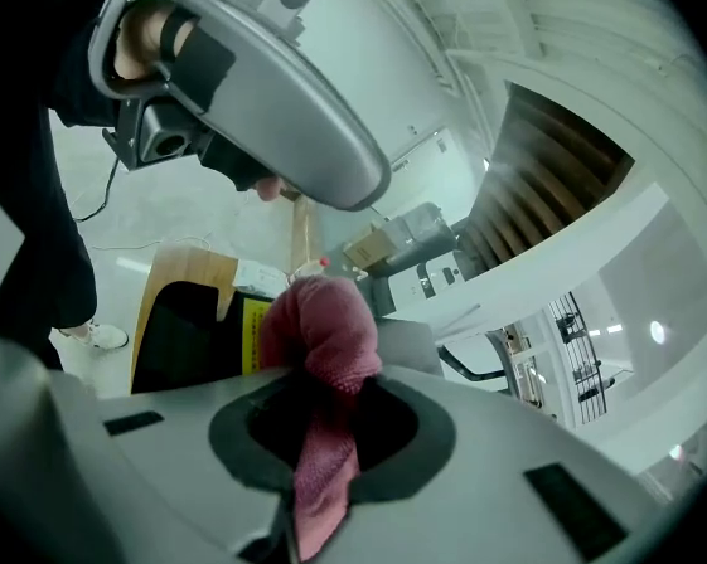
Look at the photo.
Check which of pixel (397, 112) and pixel (426, 271) is farther from the camera.

Pixel (397, 112)

What's the depth of pixel (478, 236) in this frame?

Approx. 255 cm

Am I right that pixel (408, 202) is closer to the camera than pixel (445, 145), or not? Answer yes or no.

No

which is deeper pixel (465, 183) or pixel (479, 208)

Pixel (465, 183)

Find the distance between pixel (397, 112) and pixel (479, 208).

Approx. 185 cm

Using depth, how far is pixel (465, 183) from pixel (478, 236)?

Approx. 170 cm

